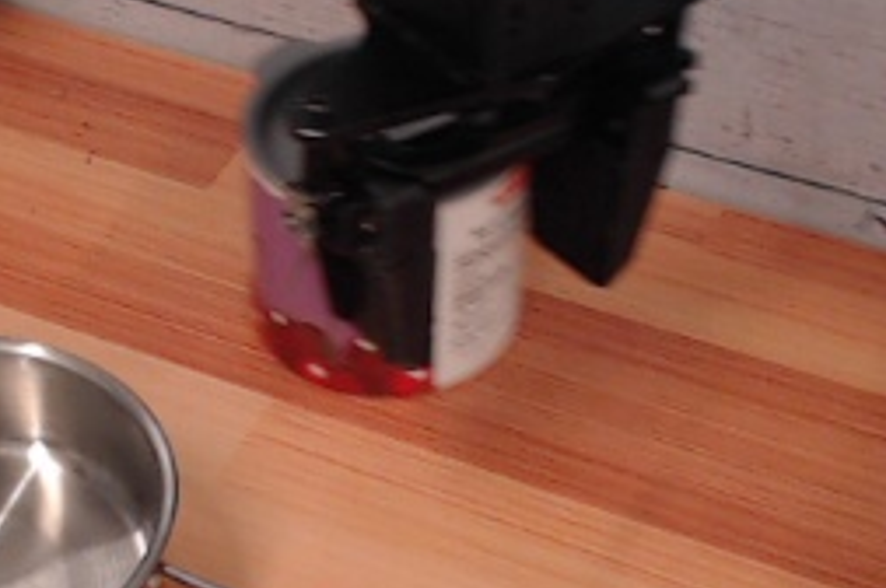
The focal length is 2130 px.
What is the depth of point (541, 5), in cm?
41.3
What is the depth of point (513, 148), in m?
0.444
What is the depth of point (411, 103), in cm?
41.2
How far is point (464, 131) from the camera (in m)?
0.435
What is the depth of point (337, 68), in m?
0.418
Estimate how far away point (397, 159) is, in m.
0.427
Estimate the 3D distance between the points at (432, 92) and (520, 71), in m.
0.020
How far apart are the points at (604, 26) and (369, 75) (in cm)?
5.3
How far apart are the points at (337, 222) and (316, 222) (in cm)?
0.6
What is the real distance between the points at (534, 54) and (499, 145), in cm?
2.6
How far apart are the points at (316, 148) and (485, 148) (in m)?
0.043
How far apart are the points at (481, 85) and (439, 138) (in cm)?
1.9
